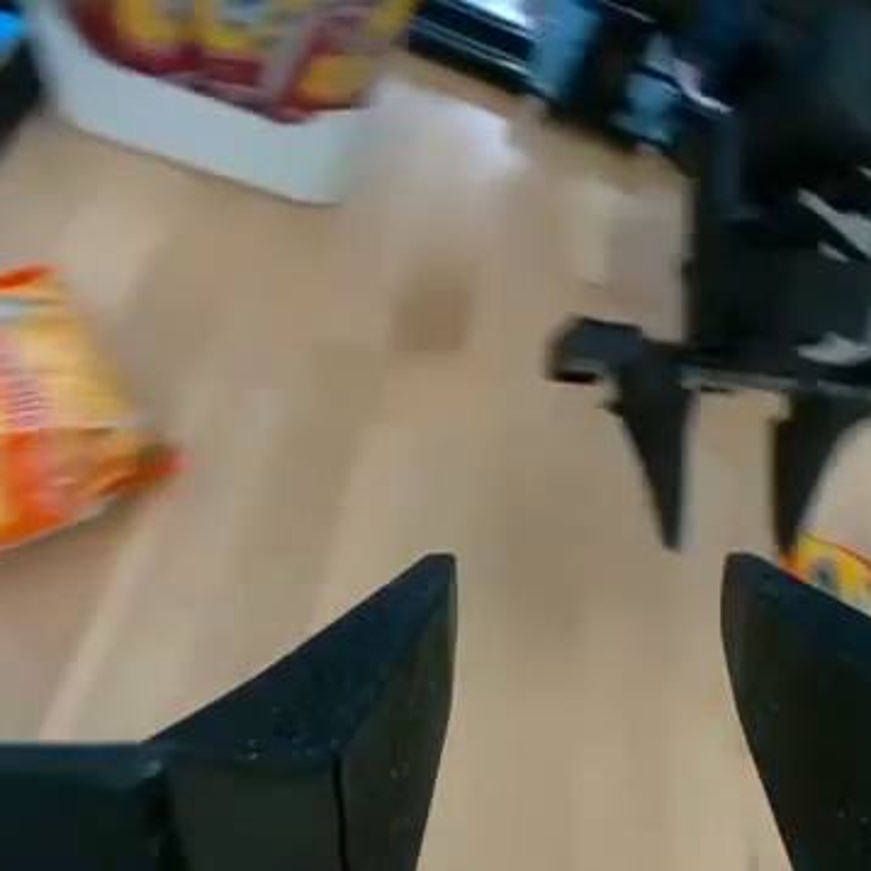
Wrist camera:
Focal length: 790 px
Are my finger tips less than 0.2 metres off from the packet at (6, 441)? (yes/no) -> no
